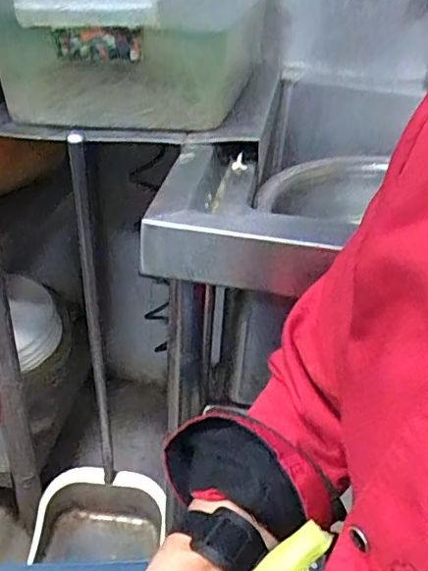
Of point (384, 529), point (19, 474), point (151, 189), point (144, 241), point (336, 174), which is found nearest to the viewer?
point (384, 529)

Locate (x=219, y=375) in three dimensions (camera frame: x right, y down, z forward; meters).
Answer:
(0.006, 0.098, 0.647)

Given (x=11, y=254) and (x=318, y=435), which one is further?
(x=11, y=254)

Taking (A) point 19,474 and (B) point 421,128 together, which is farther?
(A) point 19,474

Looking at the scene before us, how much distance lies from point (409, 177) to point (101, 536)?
41.05 inches

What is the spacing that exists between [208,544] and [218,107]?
47.3cm

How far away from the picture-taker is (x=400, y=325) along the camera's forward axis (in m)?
0.27

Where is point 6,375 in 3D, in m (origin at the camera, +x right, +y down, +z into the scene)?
(-0.343, 0.148, 0.961)

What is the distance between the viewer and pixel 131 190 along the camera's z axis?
1.13 meters

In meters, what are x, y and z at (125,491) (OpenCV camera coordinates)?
(-0.169, 0.391, 1.101)

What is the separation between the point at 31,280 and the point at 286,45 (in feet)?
2.16

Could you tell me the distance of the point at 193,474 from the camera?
418 millimetres

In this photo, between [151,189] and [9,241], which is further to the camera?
[151,189]

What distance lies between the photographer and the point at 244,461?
0.39 meters

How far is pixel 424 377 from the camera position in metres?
0.25

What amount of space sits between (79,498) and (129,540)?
12.8 centimetres

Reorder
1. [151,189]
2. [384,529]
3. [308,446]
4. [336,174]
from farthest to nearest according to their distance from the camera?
[151,189]
[336,174]
[308,446]
[384,529]

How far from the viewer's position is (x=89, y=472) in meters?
1.13

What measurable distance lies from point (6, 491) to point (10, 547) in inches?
4.74

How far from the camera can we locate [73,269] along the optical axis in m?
1.32

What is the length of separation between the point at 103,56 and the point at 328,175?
16.80 inches

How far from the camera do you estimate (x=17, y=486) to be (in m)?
1.06

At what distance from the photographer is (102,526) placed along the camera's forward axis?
1.13 metres
